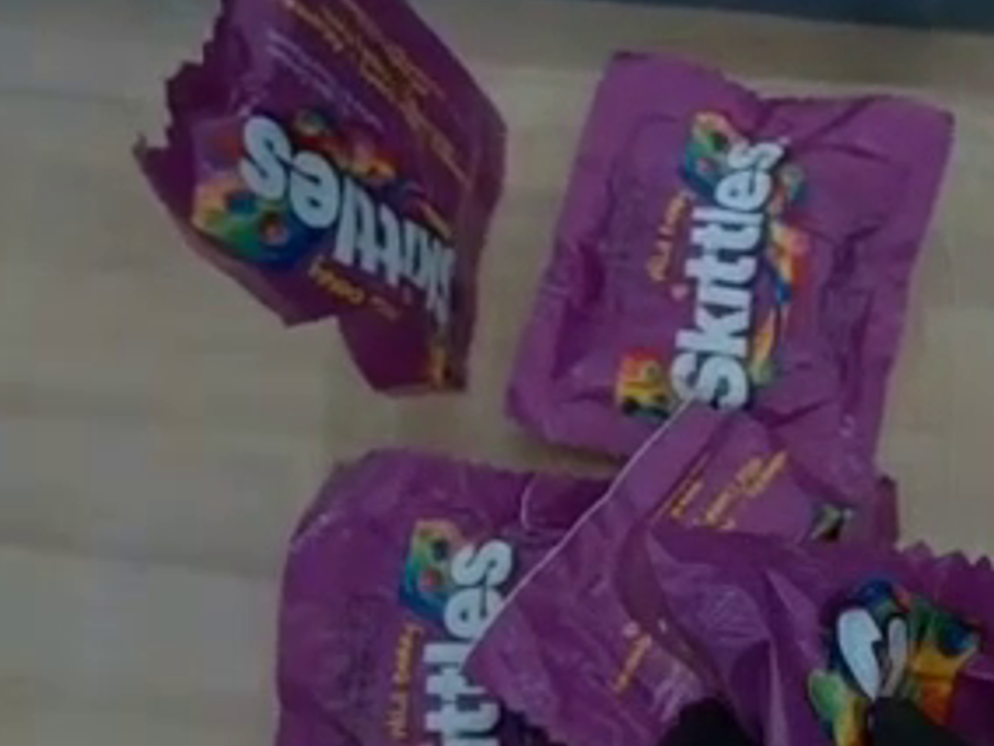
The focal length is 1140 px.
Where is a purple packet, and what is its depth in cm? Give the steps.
Pixel: (747, 197)
Edges: (556, 227), (906, 315)
Size in the image = √((906 - 556)² + (315 - 227)²) = 361 px
Physical size ≈ 7.0 cm
Depth = focal length · physical size / size in the image = 1140 · 7.0 / 361 = 22.1 cm
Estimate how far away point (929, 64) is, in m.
0.239
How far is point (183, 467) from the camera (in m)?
0.227
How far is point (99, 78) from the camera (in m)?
0.244
